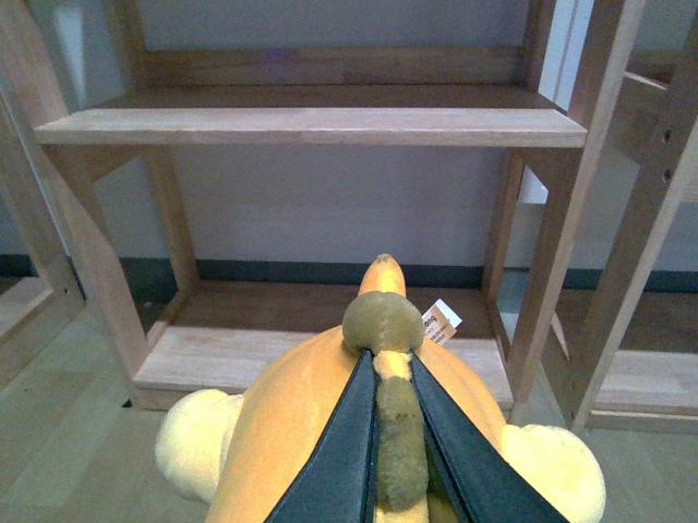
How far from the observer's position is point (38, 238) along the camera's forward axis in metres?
0.923

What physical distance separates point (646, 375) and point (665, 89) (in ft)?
1.713

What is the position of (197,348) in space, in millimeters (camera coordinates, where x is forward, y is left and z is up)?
(835, 291, -160)

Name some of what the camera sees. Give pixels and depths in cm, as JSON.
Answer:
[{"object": "orange-yellow plush animal", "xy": [296, 426], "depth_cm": 9.8}, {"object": "olive-brown nub", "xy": [382, 320], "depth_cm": 9.9}]

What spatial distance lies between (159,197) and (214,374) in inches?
14.66

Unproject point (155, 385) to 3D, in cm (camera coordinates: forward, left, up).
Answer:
(77.2, 34.6, -21.4)

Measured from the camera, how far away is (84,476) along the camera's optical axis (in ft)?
2.195

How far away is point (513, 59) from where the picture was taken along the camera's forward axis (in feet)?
2.348

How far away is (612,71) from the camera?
1.431 feet

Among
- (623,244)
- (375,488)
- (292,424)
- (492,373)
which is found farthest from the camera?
(492,373)

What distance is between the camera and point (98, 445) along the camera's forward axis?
28.04 inches

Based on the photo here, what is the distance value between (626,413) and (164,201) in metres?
0.938

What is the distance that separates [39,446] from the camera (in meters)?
0.711

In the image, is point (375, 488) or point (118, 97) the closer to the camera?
point (375, 488)

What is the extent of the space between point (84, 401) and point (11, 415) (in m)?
0.120

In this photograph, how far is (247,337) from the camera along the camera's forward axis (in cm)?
85.4

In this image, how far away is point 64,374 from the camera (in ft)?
2.700

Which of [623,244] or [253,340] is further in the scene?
[253,340]
